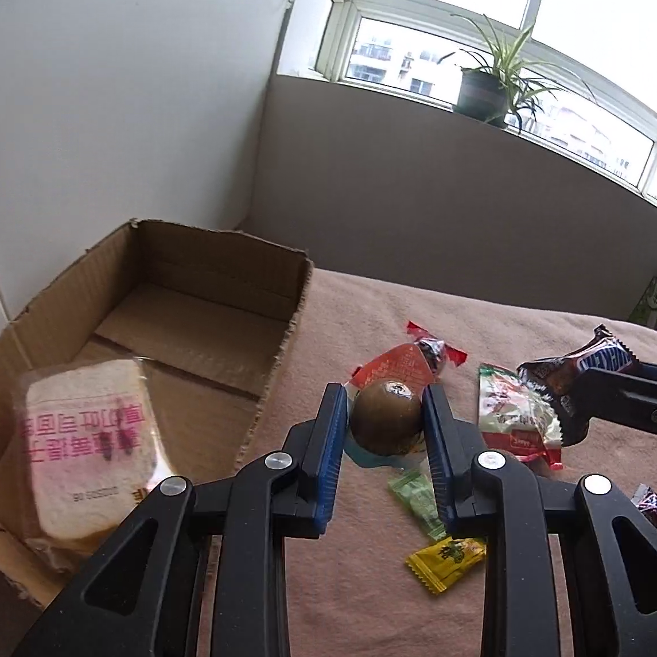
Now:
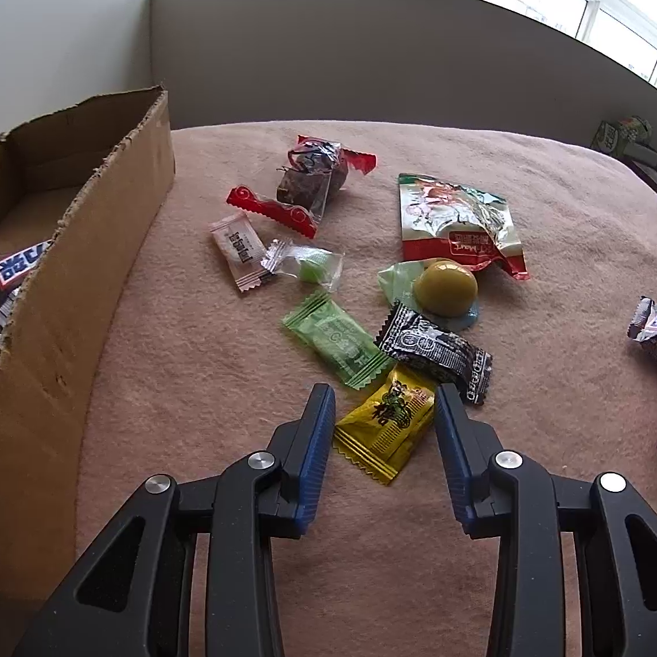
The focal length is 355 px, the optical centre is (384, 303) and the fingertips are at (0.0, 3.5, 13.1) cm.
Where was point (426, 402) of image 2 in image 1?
[473, 551]
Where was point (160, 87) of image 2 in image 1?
[303, 252]
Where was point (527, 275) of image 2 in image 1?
[560, 465]
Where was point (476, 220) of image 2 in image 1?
[533, 419]
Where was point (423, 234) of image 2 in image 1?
[493, 429]
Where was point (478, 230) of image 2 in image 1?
[533, 429]
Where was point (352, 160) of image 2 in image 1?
[449, 354]
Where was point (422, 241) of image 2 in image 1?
[492, 434]
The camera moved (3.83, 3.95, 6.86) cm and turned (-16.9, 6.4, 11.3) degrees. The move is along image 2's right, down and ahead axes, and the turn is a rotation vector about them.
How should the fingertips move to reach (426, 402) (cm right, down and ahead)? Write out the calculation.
Match in image 1: (473, 551)
Lens distortion: too large to triangulate
Depth by eye ≈ 12.6 cm
Right of the camera = (x − centre x) × depth ÷ focal length = (426 − 384) × 12.6 ÷ 355 = 1.5 cm
Down from the camera = (y − centre y) × depth ÷ focal length = (402 − 303) × 12.6 ÷ 355 = 3.5 cm
Offset = (right, down, depth) − fingertips = (1.5, 3.5, 12.6) − (0.0, 3.5, 13.1) = (1.5, 0.0, -0.5) cm
Would closing now pinch that exact spot? yes
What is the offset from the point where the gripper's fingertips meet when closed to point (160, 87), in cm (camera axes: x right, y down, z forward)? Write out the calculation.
Match in image 1: (303, 252)
Lens distortion: too large to triangulate
Depth by eye ≈ 15.0 cm
Right of the camera ≈ -13.3 cm
Down from the camera ≈ -12.8 cm
Offset = (right, down, depth) − fingertips = (-13.3, -12.8, 15.0) − (0.0, 3.5, 13.1) = (-13.3, -16.3, 1.9) cm
Would closing now pinch that exact spot? no
